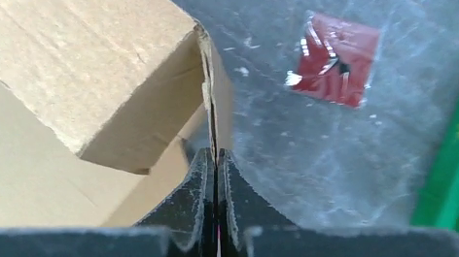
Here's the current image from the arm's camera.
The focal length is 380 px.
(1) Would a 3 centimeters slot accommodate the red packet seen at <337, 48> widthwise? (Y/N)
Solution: N.
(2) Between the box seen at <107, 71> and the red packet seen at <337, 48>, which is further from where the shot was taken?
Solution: red packet
